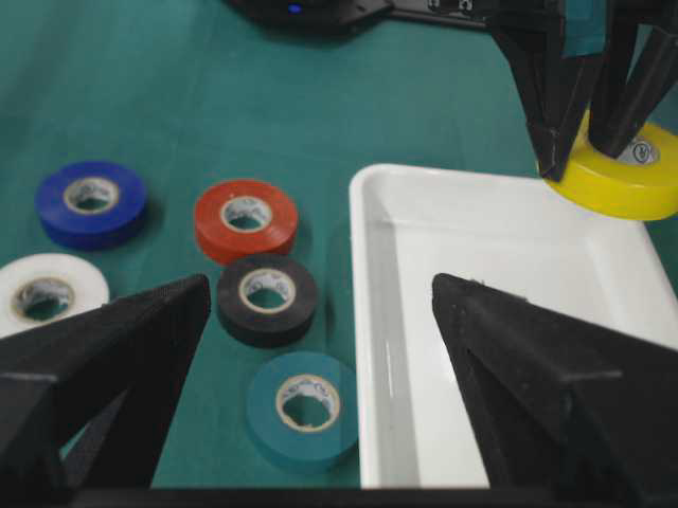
Please report the distance between the lens and pixel (392,340). Reply in plain English.
Answer: I'd estimate 17.4 inches.
the depth at pixel (398,412)? Reply in plain English.
Answer: Around 16.1 inches.
depth from camera for pixel (241,387)
Reply in plain English.
Answer: 15.9 inches, roughly.
